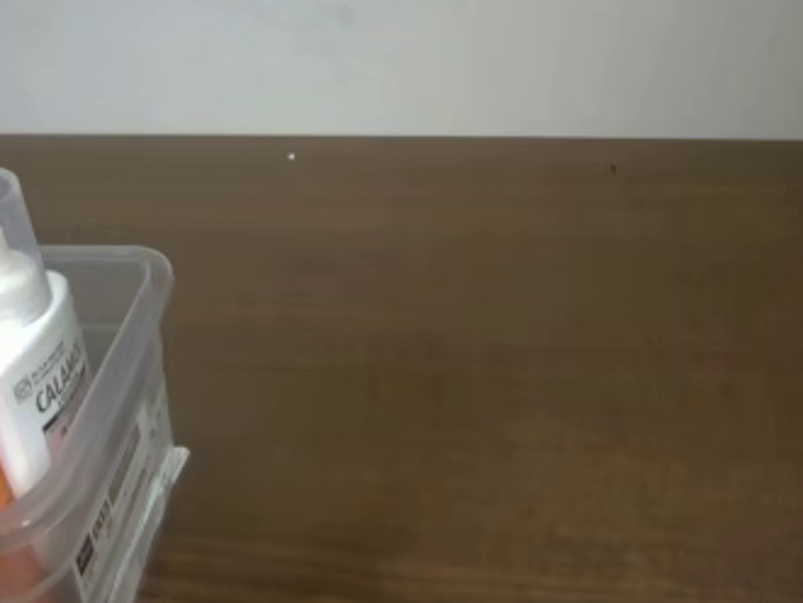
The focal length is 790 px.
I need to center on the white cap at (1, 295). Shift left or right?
Left.

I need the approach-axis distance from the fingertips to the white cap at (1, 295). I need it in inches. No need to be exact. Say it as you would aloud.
Five inches.

